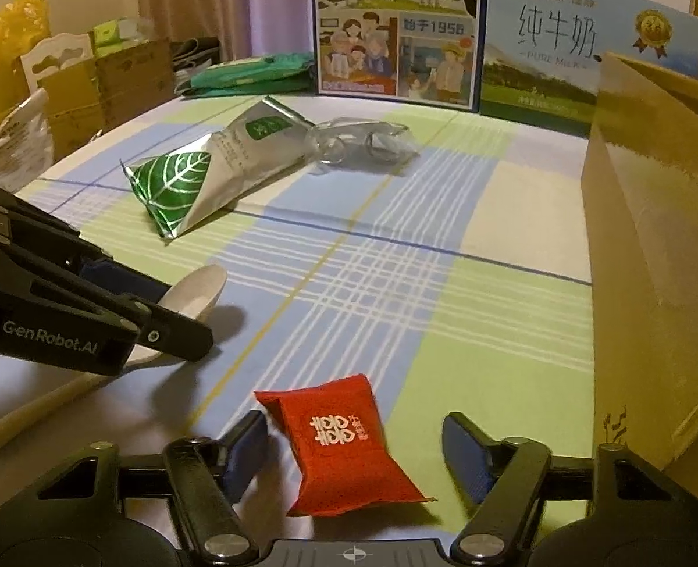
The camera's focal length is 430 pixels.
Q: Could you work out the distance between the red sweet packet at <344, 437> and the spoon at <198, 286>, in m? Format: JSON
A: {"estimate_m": 0.121}
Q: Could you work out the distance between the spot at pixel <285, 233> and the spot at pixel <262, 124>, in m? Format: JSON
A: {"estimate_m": 0.119}
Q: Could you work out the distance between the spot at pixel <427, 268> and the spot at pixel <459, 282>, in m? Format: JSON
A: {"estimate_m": 0.021}
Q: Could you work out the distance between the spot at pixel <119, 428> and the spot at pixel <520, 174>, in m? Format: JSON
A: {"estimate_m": 0.359}
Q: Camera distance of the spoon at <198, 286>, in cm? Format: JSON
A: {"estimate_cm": 21.0}
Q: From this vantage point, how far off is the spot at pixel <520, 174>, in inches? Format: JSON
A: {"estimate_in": 14.2}
